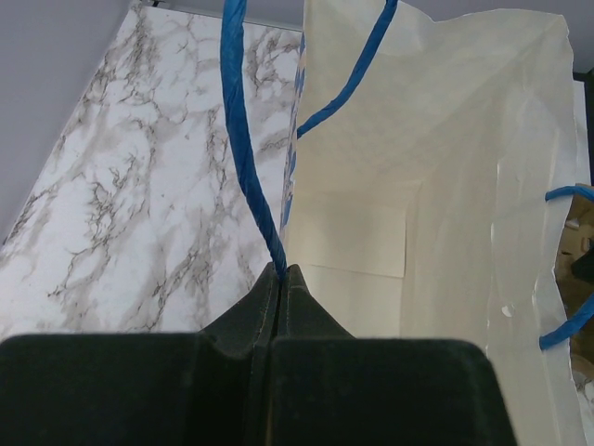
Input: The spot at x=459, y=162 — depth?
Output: 31.8 centimetres.
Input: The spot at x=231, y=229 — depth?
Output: 44.6 centimetres.
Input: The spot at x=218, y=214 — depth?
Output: 45.3 centimetres.
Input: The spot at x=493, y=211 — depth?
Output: 28.0 centimetres.
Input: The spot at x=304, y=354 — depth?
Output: 3.3 centimetres.
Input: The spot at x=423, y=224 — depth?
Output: 38.1 centimetres.
